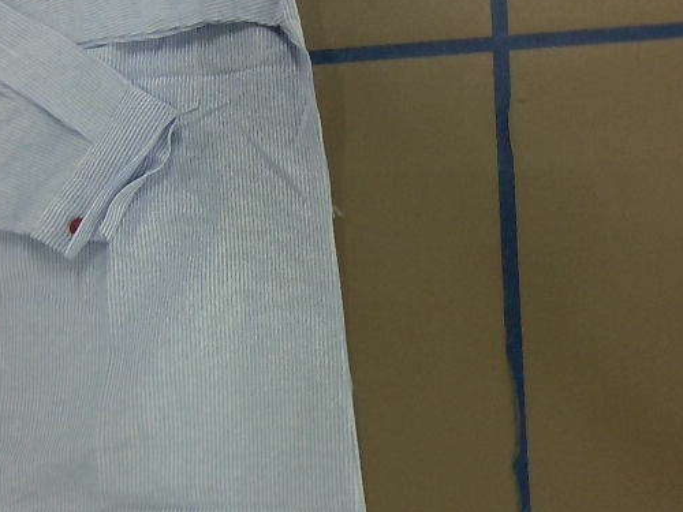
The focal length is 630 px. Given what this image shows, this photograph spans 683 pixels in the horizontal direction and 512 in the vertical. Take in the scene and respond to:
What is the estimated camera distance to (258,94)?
40.4 centimetres

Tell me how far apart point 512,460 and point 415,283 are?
0.385ft

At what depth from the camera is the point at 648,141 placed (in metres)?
0.369

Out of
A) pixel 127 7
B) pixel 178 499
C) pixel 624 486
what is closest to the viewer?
pixel 624 486

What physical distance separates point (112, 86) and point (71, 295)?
13.9 cm

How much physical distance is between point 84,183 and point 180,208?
0.211 ft

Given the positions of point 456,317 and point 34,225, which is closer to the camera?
point 456,317

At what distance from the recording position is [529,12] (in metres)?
0.386

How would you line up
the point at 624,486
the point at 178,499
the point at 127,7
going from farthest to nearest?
the point at 127,7
the point at 178,499
the point at 624,486

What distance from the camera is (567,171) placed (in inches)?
14.77

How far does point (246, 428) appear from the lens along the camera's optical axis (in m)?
0.390

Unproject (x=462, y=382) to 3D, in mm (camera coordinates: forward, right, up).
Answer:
(376, 72, -76)

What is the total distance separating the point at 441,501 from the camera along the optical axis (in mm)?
373

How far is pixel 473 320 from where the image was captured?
377mm

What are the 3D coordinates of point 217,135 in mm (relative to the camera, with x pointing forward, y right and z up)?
(408, -80, 78)

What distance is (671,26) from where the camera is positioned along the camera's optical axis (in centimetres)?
37.2

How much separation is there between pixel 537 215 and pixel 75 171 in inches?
11.52

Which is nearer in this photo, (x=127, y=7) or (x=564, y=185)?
(x=564, y=185)

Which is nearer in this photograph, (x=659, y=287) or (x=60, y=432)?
(x=659, y=287)

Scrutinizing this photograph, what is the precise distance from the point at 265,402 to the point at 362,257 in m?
0.107

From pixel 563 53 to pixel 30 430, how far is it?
0.408 meters

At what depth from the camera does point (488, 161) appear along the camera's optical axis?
38.3 centimetres

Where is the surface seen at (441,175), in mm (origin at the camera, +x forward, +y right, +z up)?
(387, 62, 50)
